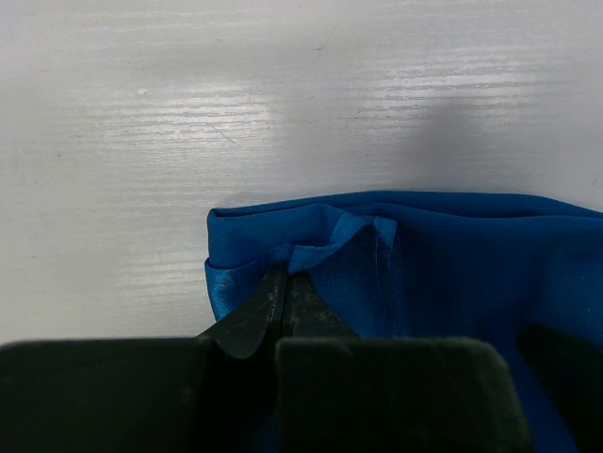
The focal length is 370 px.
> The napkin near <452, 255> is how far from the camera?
It's roughly 143 mm from the lens.
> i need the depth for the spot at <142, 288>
Approximately 159 mm.
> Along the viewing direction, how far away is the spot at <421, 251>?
Around 144 mm.
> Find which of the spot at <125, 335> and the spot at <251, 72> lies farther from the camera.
The spot at <125, 335> lies farther out.
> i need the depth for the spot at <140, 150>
143 mm or so.
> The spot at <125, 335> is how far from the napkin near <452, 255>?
approx 145 mm
